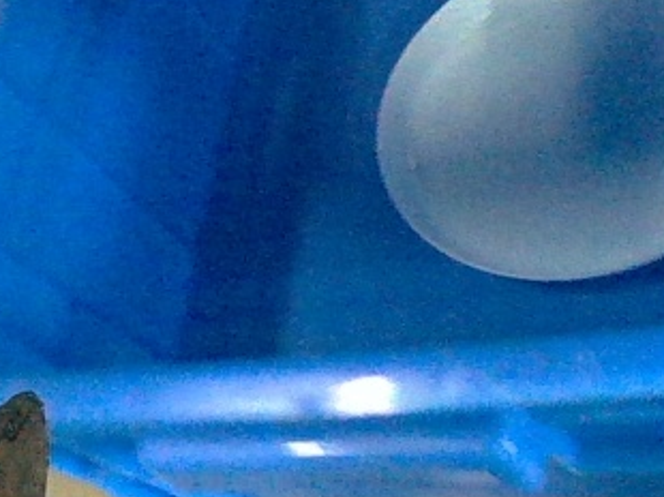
Operator: Give me the range from the camera to the point at (243, 176).
Robot: about 49.0 cm
Operator: Give me the range from the camera to the point at (305, 305).
Robot: about 44.1 cm
Operator: Give me the range from the camera to the point at (408, 99).
Robot: about 45.7 cm
Operator: Give me the range from the camera to the point at (508, 172).
Robot: about 42.1 cm
Operator: Give me the range from the camera to the point at (303, 211).
Robot: about 46.6 cm
